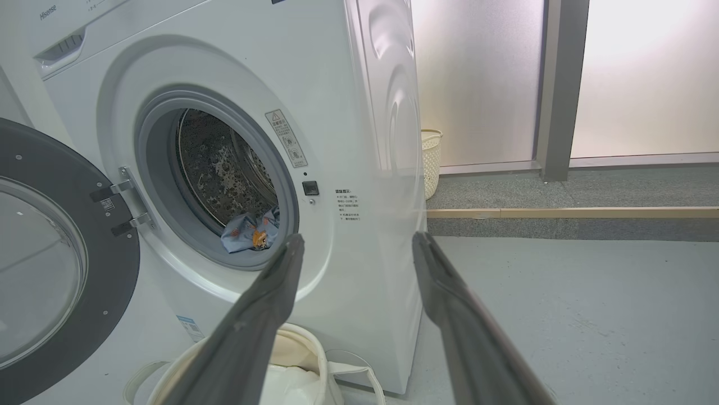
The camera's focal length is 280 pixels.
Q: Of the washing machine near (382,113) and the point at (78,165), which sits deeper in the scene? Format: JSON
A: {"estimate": "point at (78,165)"}
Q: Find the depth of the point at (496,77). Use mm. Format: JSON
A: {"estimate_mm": 998}
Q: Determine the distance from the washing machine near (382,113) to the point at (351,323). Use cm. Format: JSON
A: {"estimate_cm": 34.4}
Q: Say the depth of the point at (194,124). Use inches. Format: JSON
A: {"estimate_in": 21.8}
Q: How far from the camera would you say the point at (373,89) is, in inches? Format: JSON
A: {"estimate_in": 13.7}
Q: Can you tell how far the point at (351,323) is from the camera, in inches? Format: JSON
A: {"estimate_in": 18.4}
